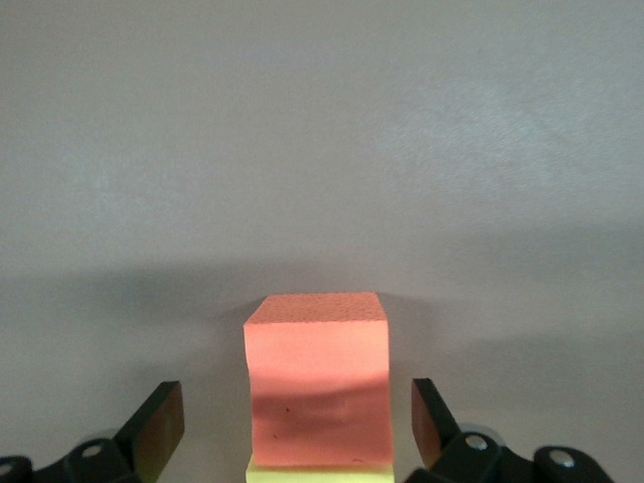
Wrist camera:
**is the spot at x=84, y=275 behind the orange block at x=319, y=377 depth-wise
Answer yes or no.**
yes

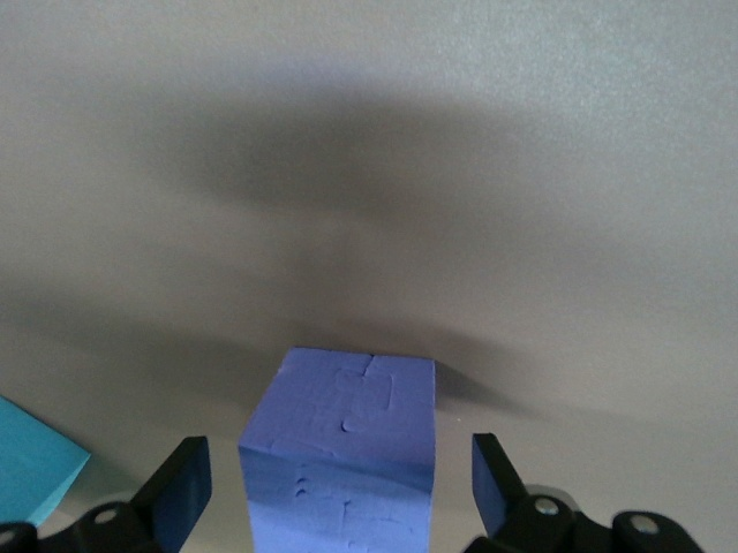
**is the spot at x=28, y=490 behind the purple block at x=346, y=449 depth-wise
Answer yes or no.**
yes

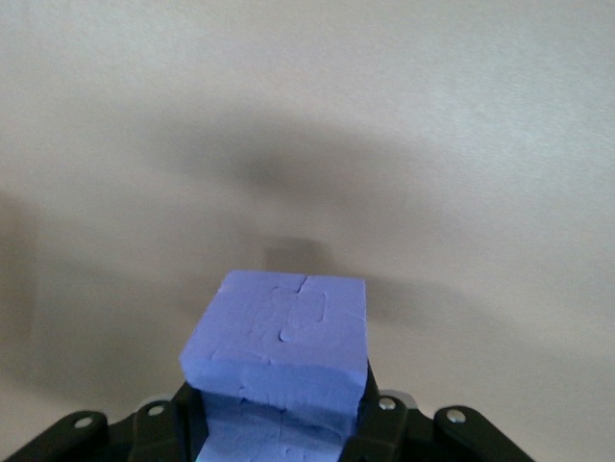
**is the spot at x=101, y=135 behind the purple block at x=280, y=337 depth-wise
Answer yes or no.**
yes

